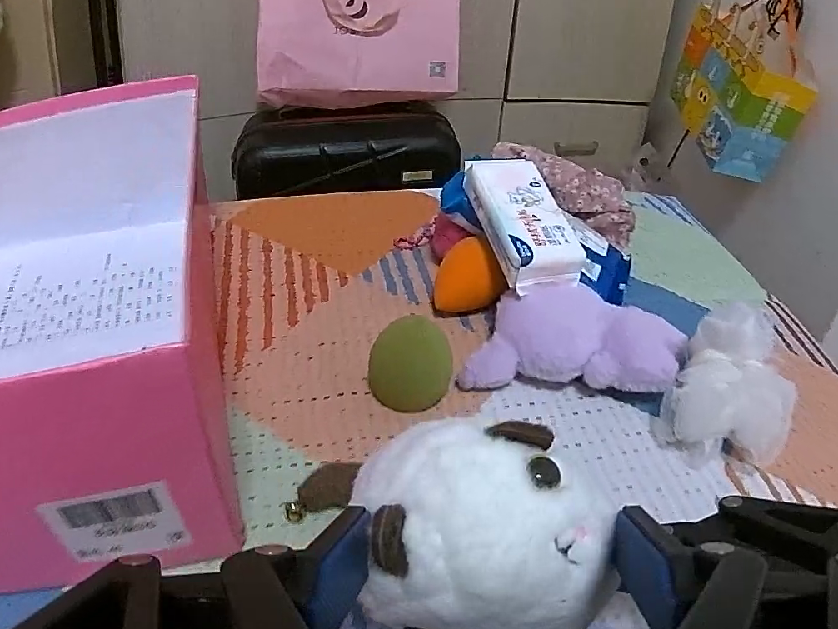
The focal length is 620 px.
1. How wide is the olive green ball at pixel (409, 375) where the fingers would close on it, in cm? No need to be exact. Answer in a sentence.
Width-wise, the olive green ball at pixel (409, 375) comes in at 4 centimetres.
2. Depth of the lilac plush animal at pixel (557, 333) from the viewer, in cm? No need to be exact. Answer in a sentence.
The lilac plush animal at pixel (557, 333) appears at a camera distance of 30 centimetres.
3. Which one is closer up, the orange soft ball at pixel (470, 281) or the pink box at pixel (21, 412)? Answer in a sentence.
Between the orange soft ball at pixel (470, 281) and the pink box at pixel (21, 412), the one that comes first in depth is the pink box.
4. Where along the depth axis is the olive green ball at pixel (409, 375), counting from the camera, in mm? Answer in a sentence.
The estimated depth of the olive green ball at pixel (409, 375) from the camera is 281 millimetres.
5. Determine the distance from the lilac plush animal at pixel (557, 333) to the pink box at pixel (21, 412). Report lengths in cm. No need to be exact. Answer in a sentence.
The Euclidean distance from the lilac plush animal at pixel (557, 333) to the pink box at pixel (21, 412) measures 23 centimetres.
